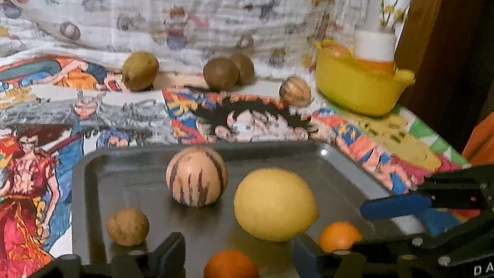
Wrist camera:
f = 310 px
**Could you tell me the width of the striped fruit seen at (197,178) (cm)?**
Probably around 5.0 centimeters.

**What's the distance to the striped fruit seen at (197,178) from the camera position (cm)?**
23.7 centimeters, roughly.

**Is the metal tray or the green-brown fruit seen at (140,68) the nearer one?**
The metal tray sits closer.

